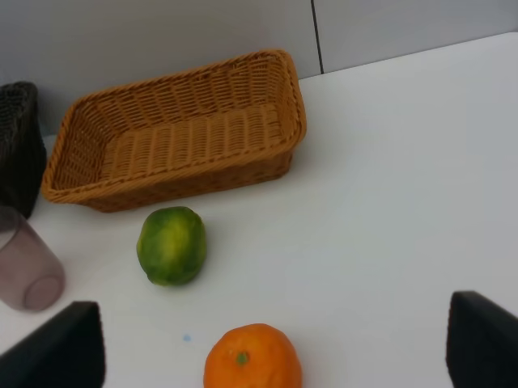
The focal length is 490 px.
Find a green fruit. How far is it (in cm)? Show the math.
Position in the image: (171, 246)
Endpoints: (171, 207), (171, 285)
Size in pixels = 285 - 207 = 78 px
Physical size ≈ 6.8 cm
Depth = focal length * physical size / size in pixels = 490 * 6.8 / 78 = 42.7 cm
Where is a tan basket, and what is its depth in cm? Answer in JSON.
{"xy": [177, 137], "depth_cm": 57.2}
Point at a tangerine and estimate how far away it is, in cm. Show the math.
Position in the image: (250, 359)
Endpoints: (207, 355), (297, 355)
Size in pixels = 297 - 207 = 90 px
Physical size ≈ 6.0 cm
Depth = focal length * physical size / size in pixels = 490 * 6.0 / 90 = 32.7 cm
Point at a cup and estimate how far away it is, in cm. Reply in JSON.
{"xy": [28, 272], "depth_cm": 41.0}
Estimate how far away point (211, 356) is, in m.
0.33
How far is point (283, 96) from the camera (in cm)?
53.7
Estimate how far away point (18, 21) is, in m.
0.52
